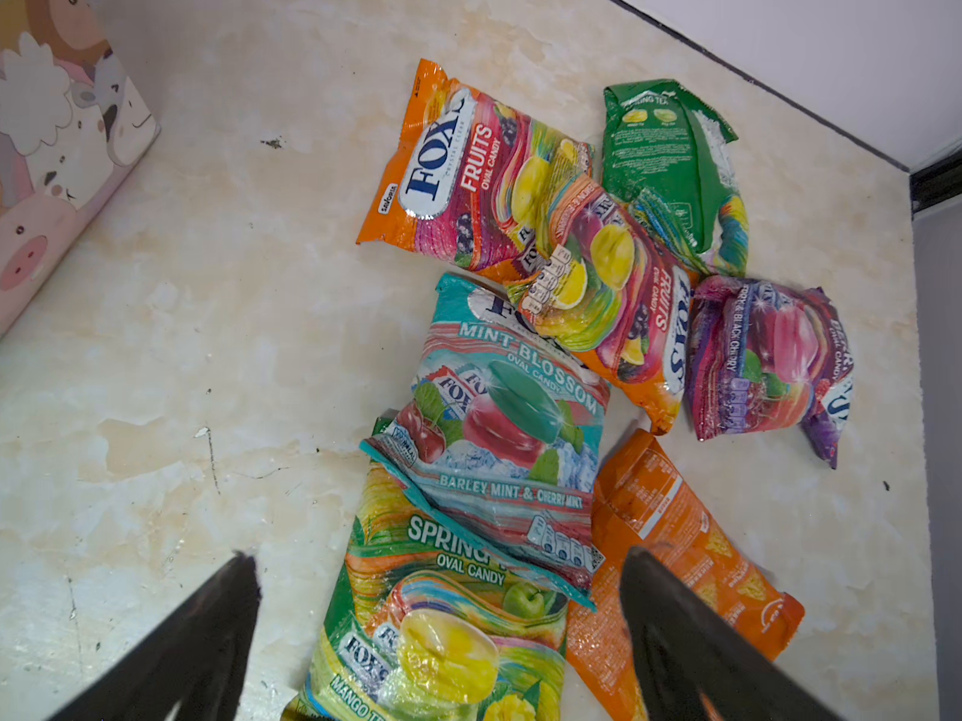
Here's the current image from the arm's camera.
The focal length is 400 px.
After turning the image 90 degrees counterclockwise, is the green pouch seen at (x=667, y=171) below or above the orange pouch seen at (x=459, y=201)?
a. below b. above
b
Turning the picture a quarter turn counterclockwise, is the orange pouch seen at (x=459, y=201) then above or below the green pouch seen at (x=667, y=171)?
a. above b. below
b
